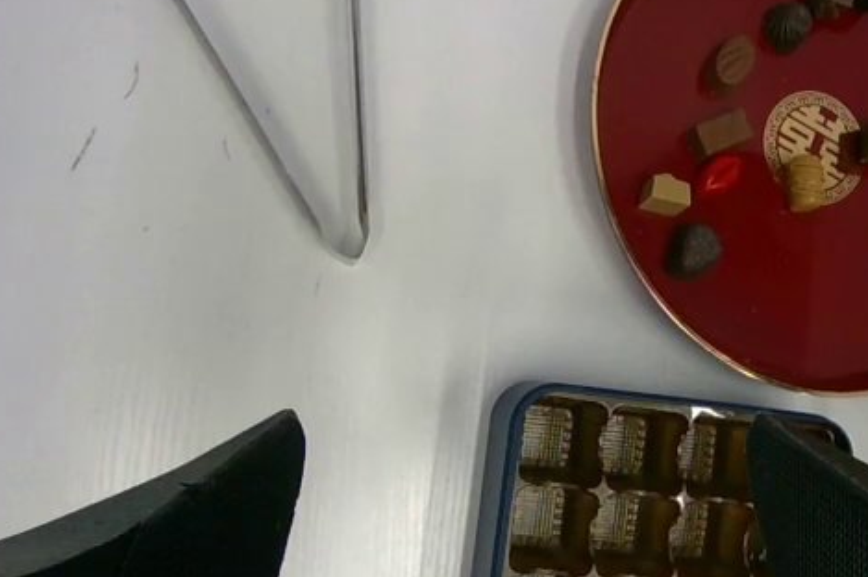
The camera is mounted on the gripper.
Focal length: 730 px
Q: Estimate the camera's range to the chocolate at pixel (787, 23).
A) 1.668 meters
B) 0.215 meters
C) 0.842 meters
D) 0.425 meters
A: D)
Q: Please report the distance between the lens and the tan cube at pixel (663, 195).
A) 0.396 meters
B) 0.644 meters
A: A)
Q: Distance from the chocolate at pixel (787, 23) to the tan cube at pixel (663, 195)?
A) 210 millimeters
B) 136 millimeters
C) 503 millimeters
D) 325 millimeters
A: B)
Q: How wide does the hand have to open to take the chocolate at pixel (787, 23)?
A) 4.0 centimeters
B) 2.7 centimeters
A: B)
